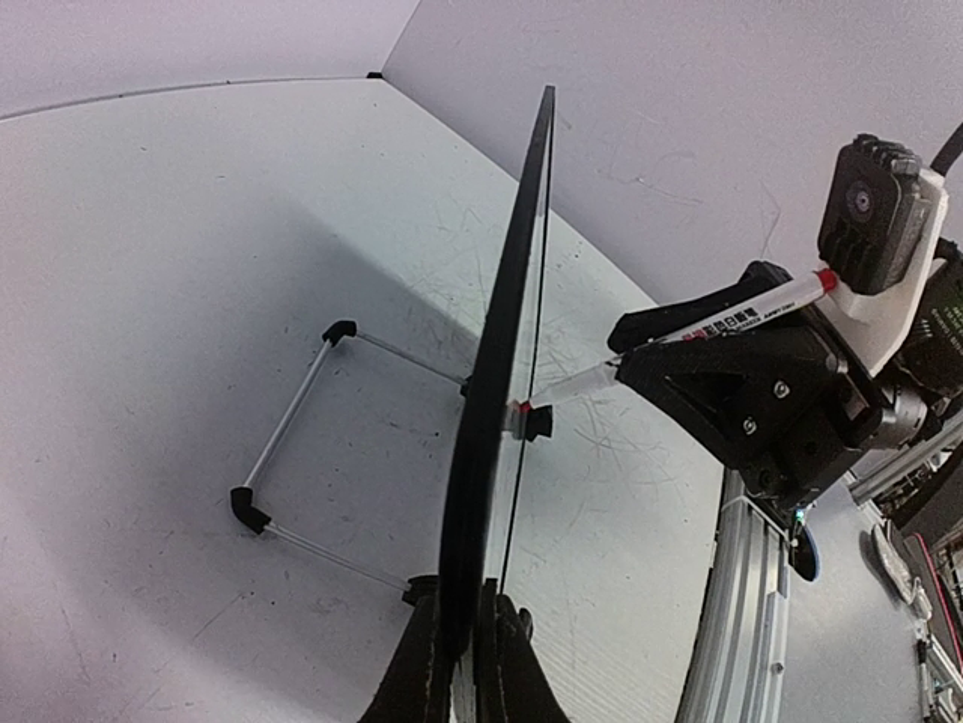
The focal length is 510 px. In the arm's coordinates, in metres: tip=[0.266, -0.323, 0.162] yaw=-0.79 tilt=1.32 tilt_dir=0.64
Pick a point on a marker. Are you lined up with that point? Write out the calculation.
Marker: pixel (793, 294)
Going straight down, the gripper lands at: (296, 697)
Gap right in the picture: about 0.096 m
Gap up in the picture: about 0.097 m
Picture right, in the arm's axes = (cos(yaw), sin(yaw)) = (cos(-0.79), sin(-0.79)) = (0.704, -0.710)
Picture up, in the arm's axes = (-sin(yaw), cos(yaw)) = (0.710, 0.704)
Move = gap right * picture right + gap up * picture up = 0.096 * (0.704, -0.710) + 0.097 * (0.710, 0.704) = (0.136, 0.000) m
New position = tip + move = (0.266, -0.323) + (0.136, 0.000) = (0.402, -0.323) m
Length of the move = sqrt(0.136^2 + 0.000^2) = 0.136 m
Lined up (within 0.02 m)? 0.136 >= 0.02, so no
